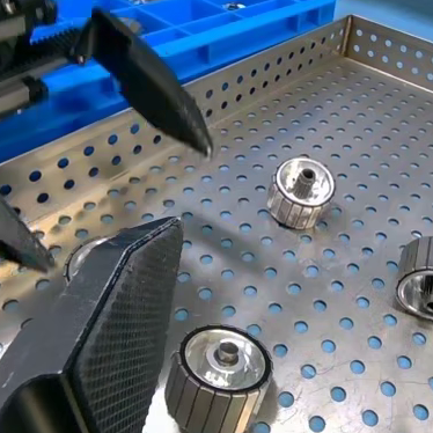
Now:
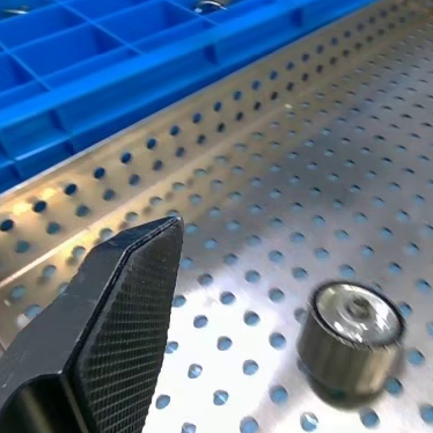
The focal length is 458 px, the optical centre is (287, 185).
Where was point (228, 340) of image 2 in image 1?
hidden
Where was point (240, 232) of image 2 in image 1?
hidden
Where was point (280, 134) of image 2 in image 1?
[181, 169]
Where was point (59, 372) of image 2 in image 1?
on the gripper
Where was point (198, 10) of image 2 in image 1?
hidden
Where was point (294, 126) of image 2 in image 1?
[196, 161]
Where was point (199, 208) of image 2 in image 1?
[88, 244]
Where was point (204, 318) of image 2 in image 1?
hidden
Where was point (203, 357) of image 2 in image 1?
hidden
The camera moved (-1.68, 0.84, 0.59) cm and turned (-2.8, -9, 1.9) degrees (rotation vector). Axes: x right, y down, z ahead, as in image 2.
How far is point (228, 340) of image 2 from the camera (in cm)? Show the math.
Same point in image 1: hidden, so can't triangulate
Depth by eye ≈ 18.2 cm
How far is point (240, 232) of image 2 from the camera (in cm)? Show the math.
Same point in image 1: hidden, so can't triangulate
Depth by eye ≈ 22.5 cm
